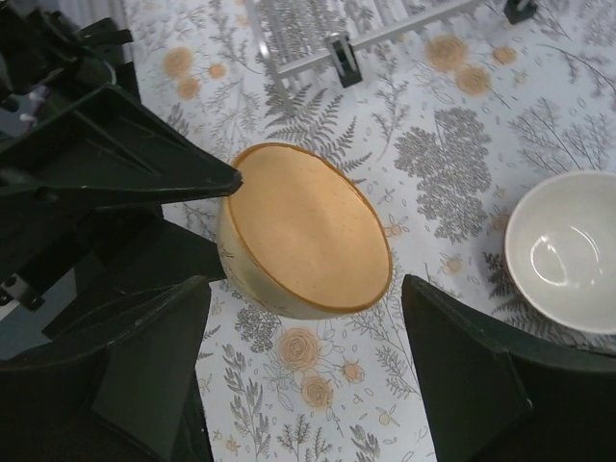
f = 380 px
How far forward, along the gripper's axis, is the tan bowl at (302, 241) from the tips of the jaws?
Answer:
5.9 cm from the fingertips.
